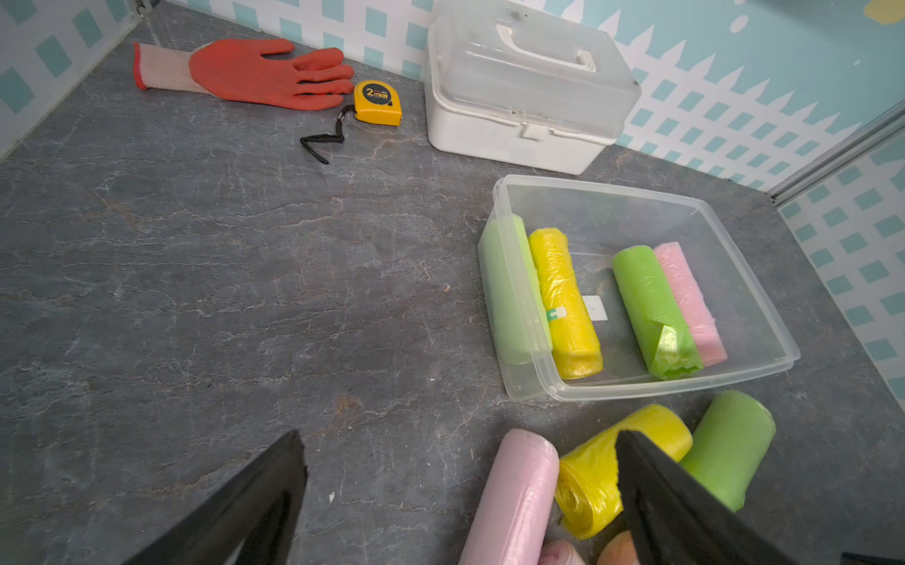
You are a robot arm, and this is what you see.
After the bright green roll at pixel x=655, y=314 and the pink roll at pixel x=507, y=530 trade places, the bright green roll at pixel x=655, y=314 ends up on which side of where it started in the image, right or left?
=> left
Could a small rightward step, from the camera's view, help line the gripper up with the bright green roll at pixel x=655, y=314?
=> yes
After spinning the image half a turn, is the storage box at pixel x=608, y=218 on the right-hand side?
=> no
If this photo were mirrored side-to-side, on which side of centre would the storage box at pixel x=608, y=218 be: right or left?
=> left
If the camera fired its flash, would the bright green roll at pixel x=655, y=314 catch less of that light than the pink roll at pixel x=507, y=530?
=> yes
